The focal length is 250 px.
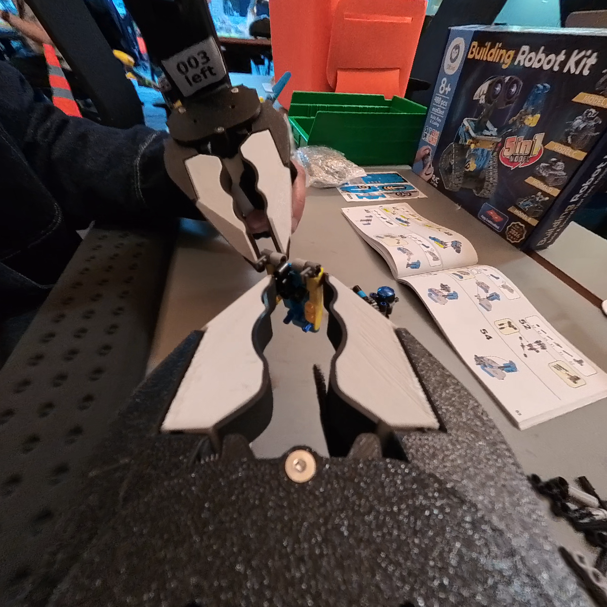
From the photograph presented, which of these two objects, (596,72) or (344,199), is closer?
(596,72)

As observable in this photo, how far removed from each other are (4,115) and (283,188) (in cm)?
33.5

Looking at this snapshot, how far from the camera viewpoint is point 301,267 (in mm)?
140

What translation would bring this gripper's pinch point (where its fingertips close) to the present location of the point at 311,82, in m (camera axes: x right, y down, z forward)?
(0.020, -0.544, 0.491)

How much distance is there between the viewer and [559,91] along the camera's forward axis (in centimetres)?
29.9

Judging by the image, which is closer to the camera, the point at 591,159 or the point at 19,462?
the point at 19,462

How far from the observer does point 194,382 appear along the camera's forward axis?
74mm

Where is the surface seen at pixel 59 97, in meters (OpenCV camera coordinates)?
(-1.705, -1.442, 1.783)

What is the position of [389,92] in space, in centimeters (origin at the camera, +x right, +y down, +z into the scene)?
(23.5, -57.2, 69.1)

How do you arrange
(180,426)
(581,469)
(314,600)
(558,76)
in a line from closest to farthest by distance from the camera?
1. (314,600)
2. (180,426)
3. (581,469)
4. (558,76)

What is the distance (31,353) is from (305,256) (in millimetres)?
280

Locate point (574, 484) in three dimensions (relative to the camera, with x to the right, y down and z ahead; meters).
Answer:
(0.191, 0.127, 0.179)

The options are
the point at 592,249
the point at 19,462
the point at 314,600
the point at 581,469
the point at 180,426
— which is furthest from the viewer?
the point at 592,249

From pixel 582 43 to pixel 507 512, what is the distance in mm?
467

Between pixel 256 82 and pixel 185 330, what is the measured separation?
62.46 inches

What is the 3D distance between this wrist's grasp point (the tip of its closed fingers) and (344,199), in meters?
0.371

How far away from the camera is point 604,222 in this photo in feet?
4.908

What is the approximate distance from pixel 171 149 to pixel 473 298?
1.071 ft

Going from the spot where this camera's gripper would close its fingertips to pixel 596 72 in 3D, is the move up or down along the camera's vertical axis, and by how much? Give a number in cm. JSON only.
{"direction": "up", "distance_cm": 22.6}

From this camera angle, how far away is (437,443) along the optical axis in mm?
59

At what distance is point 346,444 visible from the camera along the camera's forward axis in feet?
0.615

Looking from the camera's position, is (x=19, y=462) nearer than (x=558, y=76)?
Yes

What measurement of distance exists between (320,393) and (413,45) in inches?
34.58

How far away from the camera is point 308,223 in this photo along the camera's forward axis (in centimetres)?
40.2

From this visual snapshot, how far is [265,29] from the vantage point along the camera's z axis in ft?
7.019

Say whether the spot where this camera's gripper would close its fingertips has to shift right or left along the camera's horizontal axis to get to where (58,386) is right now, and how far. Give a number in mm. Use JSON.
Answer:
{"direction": "left", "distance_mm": 178}

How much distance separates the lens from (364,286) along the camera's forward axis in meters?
0.310
